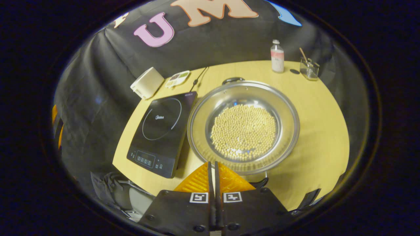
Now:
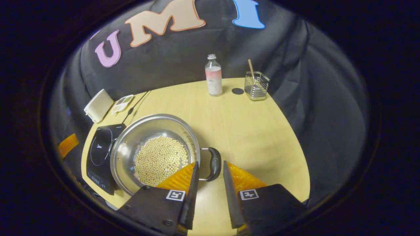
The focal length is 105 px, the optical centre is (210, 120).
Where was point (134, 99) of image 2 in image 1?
[191, 74]
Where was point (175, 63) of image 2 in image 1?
[236, 43]
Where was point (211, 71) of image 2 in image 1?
[277, 52]
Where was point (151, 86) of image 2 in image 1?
[210, 63]
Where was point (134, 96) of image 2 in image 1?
[190, 72]
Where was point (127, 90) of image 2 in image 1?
[181, 67]
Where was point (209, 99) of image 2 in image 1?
[274, 75]
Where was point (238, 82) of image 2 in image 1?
[292, 64]
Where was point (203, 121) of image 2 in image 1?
hidden
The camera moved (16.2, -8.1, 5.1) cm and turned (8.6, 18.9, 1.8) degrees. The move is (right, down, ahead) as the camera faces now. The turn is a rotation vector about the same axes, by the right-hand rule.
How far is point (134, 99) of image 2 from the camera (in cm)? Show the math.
Same point in image 1: (191, 74)
Lens distortion: too large to triangulate
Depth ~ 55.1 cm
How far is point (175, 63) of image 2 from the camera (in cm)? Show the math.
Same point in image 1: (236, 43)
Lens distortion: too large to triangulate
Depth ~ 46.5 cm
